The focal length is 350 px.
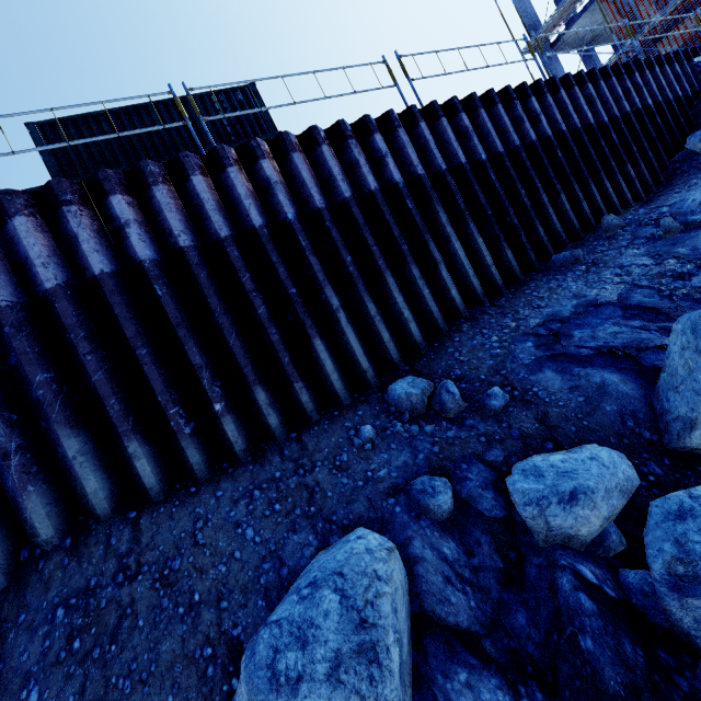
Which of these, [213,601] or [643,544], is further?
[213,601]

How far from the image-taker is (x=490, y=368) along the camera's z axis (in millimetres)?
4594

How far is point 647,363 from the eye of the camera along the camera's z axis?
12.4 feet

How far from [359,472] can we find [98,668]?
2.68 m

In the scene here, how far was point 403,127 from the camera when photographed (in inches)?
243

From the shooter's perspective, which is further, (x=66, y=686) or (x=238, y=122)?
(x=238, y=122)

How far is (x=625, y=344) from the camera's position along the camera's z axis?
410 cm

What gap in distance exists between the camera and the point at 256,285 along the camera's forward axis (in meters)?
4.77

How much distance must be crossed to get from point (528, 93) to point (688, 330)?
21.9ft

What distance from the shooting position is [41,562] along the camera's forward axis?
3527 millimetres

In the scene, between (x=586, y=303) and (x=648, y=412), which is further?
(x=586, y=303)

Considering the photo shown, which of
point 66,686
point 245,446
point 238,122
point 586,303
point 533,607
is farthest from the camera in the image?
point 238,122

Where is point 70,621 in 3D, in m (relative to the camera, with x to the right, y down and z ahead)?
(-2.50, 2.42, 3.13)

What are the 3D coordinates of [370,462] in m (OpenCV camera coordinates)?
(0.23, 1.26, 3.94)

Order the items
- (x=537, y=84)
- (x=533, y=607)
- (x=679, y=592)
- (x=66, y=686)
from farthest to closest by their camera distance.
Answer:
(x=537, y=84)
(x=66, y=686)
(x=533, y=607)
(x=679, y=592)

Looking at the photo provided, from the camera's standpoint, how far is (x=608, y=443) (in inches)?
128

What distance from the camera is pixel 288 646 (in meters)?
2.05

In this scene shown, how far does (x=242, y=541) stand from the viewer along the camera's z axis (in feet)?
11.3

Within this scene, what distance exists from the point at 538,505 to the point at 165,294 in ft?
14.7

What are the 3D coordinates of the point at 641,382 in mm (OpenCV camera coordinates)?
(2914, 324, 3512)

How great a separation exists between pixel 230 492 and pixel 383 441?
1.83 meters

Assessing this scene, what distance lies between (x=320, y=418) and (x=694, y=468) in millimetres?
3722

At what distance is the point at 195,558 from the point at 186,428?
1.41 meters
